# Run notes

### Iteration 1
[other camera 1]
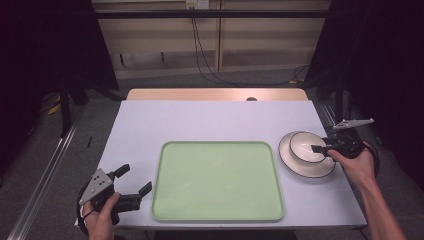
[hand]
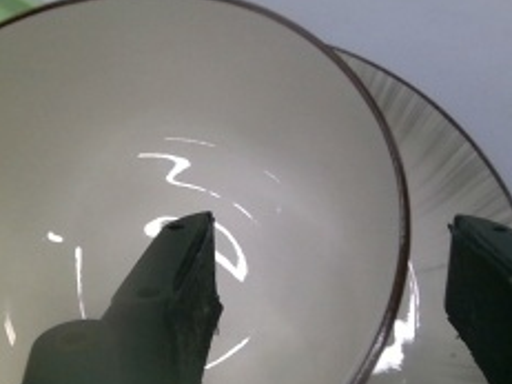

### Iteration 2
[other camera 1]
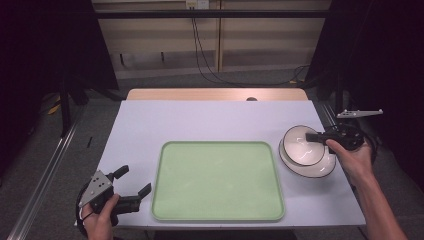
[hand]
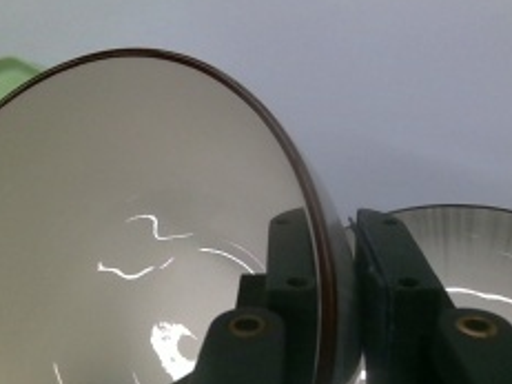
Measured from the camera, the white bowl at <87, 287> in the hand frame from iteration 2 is 0.154 m away.
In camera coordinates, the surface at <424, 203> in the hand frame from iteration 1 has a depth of 0.153 m.
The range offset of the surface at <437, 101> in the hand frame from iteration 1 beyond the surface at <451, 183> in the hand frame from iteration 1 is 0.037 m.
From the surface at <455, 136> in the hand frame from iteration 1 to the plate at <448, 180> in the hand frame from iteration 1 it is 0.014 m.
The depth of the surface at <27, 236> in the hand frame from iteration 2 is 0.153 m.
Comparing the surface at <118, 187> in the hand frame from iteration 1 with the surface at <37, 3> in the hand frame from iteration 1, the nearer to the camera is the surface at <118, 187> in the hand frame from iteration 1.
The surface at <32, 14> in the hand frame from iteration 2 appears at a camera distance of 0.531 m.
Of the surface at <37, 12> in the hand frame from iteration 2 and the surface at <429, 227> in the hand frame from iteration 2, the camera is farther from the surface at <37, 12> in the hand frame from iteration 2.
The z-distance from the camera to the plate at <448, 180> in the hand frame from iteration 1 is 0.148 m.
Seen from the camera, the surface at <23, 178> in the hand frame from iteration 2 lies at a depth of 0.147 m.
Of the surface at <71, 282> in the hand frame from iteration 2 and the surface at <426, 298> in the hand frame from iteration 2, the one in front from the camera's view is the surface at <426, 298> in the hand frame from iteration 2.
